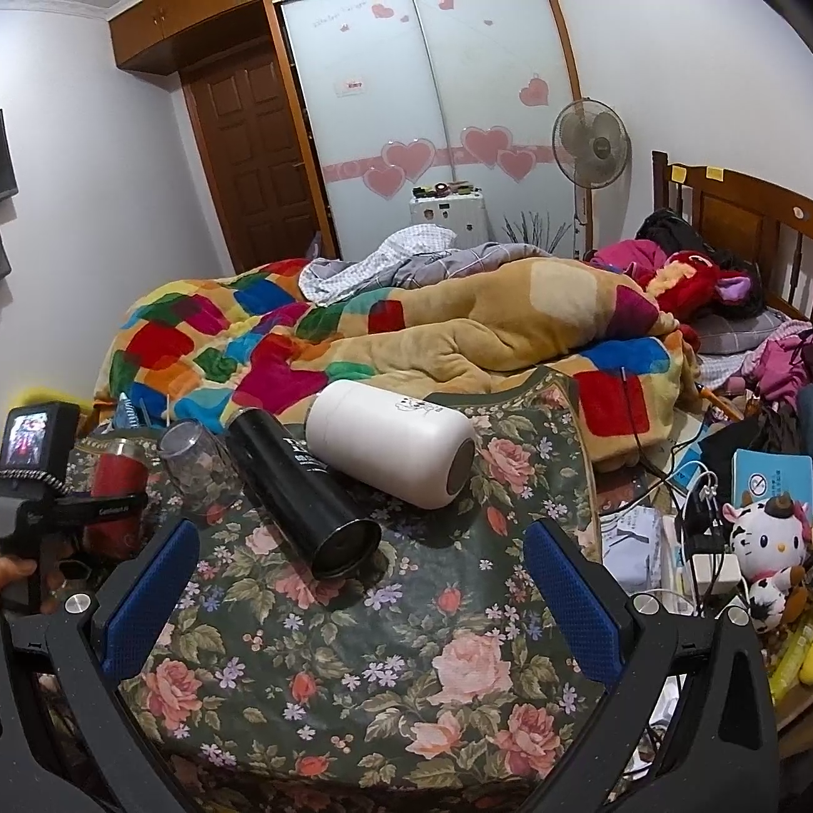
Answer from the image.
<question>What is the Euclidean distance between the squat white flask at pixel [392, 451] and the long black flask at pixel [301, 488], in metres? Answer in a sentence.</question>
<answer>The long black flask at pixel [301, 488] lies at a distance from the squat white flask at pixel [392, 451] of about 0.076 m.</answer>
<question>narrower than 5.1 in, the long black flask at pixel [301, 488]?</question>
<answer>yes</answer>
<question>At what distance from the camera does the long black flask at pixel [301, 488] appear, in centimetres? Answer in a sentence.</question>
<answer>The camera is separated from the long black flask at pixel [301, 488] by 29.5 cm.</answer>
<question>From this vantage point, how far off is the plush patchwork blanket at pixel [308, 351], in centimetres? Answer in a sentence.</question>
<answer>The depth of the plush patchwork blanket at pixel [308, 351] is 78.7 cm.</answer>
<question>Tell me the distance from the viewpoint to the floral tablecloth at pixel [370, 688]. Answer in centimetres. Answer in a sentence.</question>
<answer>The floral tablecloth at pixel [370, 688] is at a depth of 21.8 cm.</answer>
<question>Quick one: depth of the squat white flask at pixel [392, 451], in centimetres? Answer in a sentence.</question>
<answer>The squat white flask at pixel [392, 451] has a depth from the camera of 29.3 cm.</answer>
